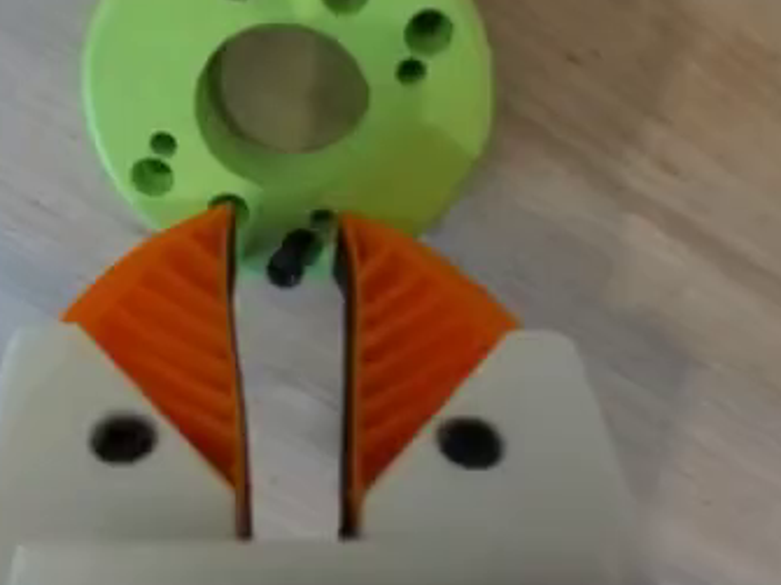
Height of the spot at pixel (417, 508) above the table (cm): 12.3
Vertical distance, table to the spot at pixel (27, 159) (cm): 0.0
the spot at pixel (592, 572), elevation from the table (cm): 12.8
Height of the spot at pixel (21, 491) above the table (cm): 12.1
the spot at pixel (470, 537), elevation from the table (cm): 12.6
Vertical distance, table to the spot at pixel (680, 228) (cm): 0.0
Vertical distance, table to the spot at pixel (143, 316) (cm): 8.2
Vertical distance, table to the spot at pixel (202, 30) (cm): 2.1
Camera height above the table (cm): 19.3
